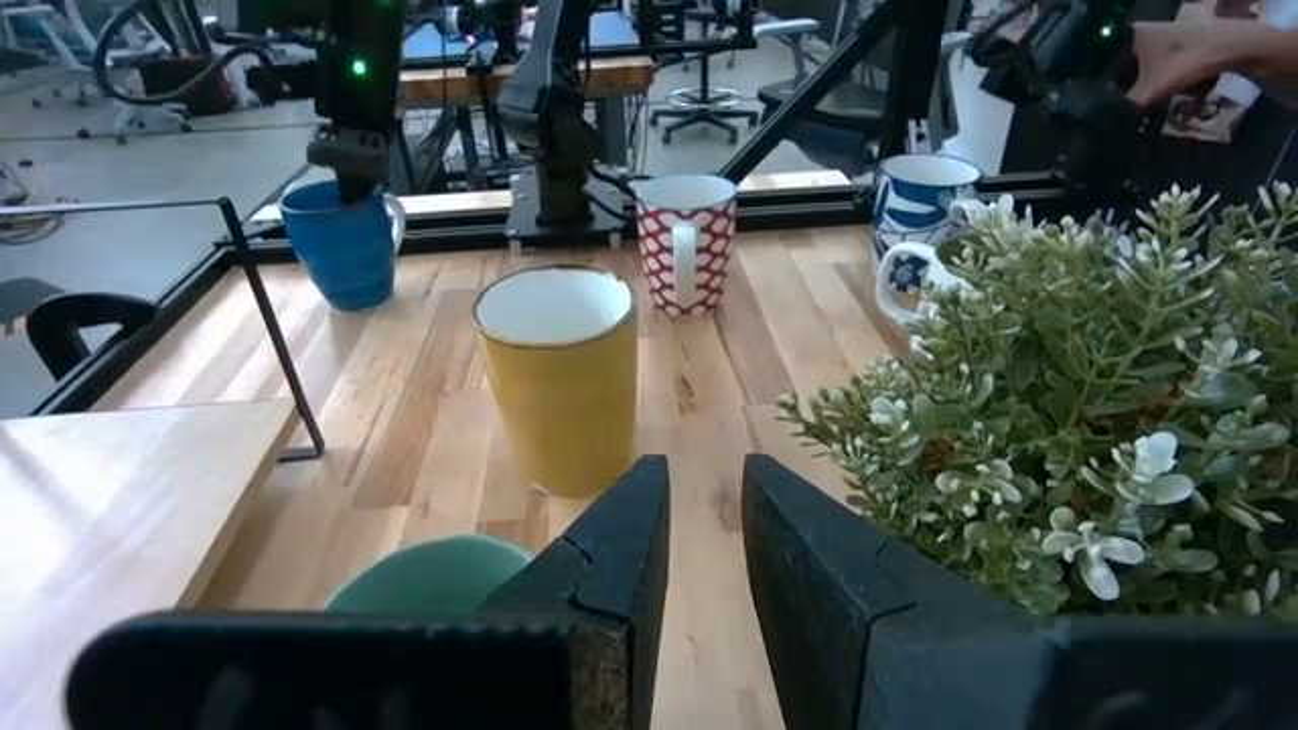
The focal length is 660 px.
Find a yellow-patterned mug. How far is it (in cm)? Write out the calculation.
Location: (552, 311)
Endpoints: (555, 266), (555, 493)
Apparent size = 493 - 266 = 227 px
Physical size ≈ 14.0 cm
Distance = focal length * physical size / apparent size = 660 * 14.0 / 227 = 40.7 cm
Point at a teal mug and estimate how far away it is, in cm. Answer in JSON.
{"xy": [430, 585], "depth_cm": 25.8}
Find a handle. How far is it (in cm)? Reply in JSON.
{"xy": [682, 232], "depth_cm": 50.8}
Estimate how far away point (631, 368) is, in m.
0.381
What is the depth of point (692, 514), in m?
0.393
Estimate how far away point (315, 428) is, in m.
0.442
